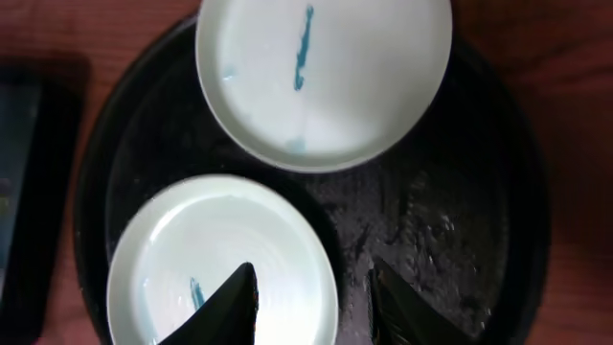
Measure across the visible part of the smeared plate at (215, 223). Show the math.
True size ~ 17.4 cm
Edges: (112, 260), (328, 260)
Apparent size = 328 - 112 = 216 px
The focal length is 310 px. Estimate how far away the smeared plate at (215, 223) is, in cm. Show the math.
Depth = focal length * true size / apparent size = 310 * 17.4 / 216 = 25.0 cm
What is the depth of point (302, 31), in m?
0.236
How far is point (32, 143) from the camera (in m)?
0.255
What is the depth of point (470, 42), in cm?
23.0
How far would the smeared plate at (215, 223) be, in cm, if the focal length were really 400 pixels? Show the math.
Depth = focal length * true size / apparent size = 400 * 17.4 / 216 = 32.2 cm
